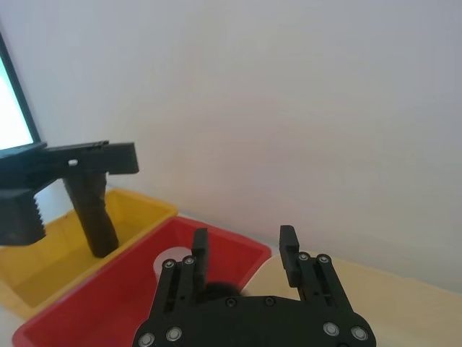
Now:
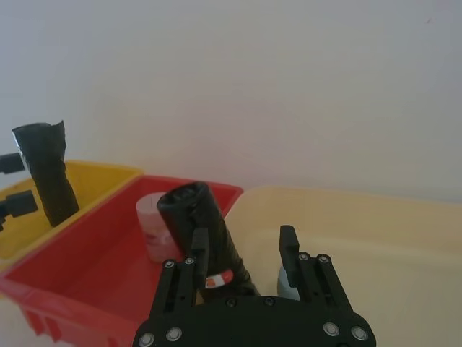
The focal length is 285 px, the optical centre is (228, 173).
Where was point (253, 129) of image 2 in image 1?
[290, 177]
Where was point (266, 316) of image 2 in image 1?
on the gripper
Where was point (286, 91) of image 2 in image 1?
[328, 141]
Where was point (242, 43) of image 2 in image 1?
[278, 85]
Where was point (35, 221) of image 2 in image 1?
[82, 253]
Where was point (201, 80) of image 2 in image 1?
[236, 122]
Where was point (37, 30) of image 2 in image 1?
[91, 68]
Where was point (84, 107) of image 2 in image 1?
[130, 138]
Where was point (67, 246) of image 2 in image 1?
[90, 296]
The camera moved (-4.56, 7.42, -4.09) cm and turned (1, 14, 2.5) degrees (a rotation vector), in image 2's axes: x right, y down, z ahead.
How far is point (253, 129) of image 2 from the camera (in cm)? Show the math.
Same point in image 1: (290, 177)
Lens distortion: small
Corrected for the turn = (290, 177) rotated by (-1, -14, -2.5) degrees = (220, 181)
Disparity in y = 181 − 129 = 52 px
Pixels from centre = 181 − 173 = 8 px
Depth = (focal length × move down − pixels from centre × move ahead) ÷ disparity = (285 × 7.42 − 8 × (-4.09)) ÷ 52 = (2114.7 − (-32.72)) ÷ 52 = 2147.42 ÷ 52 = 41.3 cm
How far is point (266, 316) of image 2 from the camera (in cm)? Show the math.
Same point in image 1: it moves with the camera, so can't triangulate
Depth ≈ 10.2 cm
